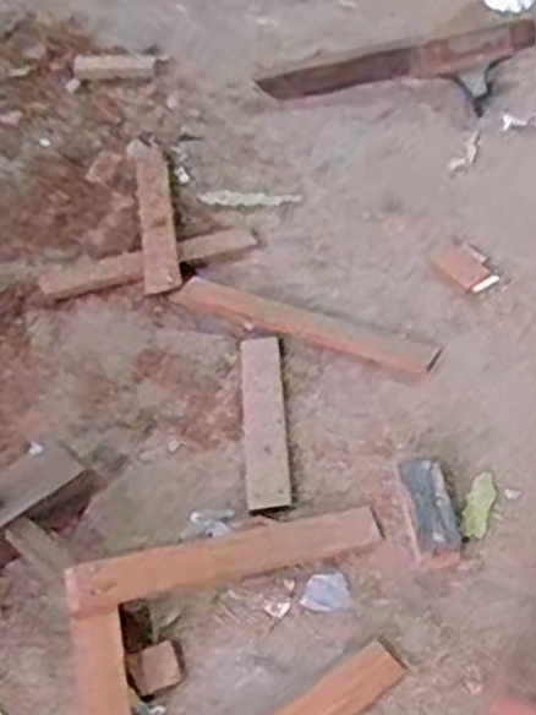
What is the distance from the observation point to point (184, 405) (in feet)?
2.861

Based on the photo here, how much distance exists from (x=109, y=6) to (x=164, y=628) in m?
1.031

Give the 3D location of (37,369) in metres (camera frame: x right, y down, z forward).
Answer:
(-0.220, 0.018, 0.929)

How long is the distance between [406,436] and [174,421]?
21.5cm

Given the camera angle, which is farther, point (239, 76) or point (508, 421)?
point (239, 76)

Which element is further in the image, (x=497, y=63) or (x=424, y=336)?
(x=497, y=63)

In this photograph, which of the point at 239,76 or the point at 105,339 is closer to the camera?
the point at 105,339

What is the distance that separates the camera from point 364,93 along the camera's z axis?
119.1 centimetres

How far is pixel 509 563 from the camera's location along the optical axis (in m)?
0.695

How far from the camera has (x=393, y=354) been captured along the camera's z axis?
87.9 centimetres

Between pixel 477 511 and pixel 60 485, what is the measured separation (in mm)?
336

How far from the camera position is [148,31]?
1.390 m

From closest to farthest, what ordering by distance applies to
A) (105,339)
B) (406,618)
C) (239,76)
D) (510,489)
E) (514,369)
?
(406,618), (510,489), (514,369), (105,339), (239,76)

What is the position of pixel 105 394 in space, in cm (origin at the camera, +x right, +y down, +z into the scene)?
(-15.1, 4.1, 89.5)

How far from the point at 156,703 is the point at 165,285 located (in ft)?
1.492

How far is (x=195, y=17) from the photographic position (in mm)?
1409

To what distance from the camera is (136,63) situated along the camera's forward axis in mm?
1304

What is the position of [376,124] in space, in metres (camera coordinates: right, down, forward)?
(0.136, -0.273, 1.154)

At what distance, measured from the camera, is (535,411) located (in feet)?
2.648

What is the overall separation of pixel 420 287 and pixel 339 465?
9.89 inches

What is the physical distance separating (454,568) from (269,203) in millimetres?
527

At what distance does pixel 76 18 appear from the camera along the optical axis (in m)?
1.417

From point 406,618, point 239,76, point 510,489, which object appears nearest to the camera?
point 406,618
